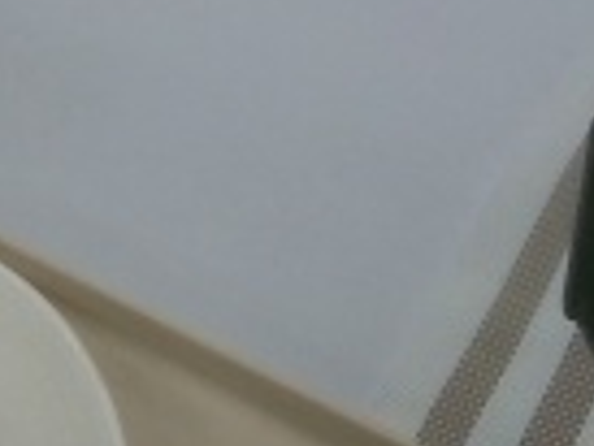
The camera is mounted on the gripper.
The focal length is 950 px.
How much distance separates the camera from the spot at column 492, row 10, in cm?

39.8 cm

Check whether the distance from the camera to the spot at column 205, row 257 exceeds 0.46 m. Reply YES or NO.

NO

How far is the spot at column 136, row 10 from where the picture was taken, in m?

0.401 m

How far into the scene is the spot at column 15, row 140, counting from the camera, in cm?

34.3 cm

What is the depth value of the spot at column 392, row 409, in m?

0.266 m

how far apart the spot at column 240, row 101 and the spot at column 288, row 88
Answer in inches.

0.8 in

